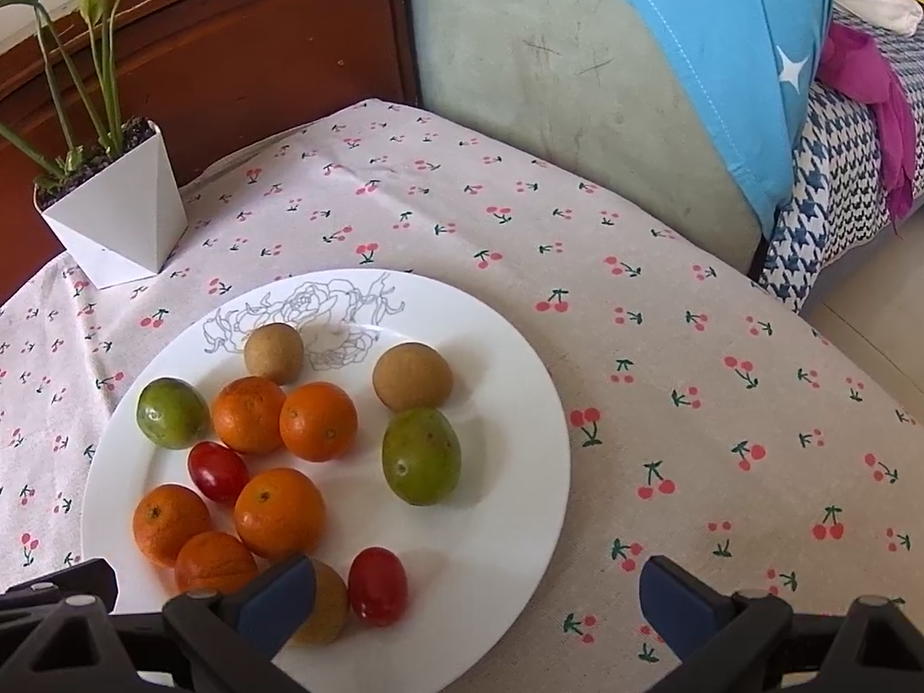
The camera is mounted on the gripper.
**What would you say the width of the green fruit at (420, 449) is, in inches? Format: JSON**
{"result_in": 1.0}

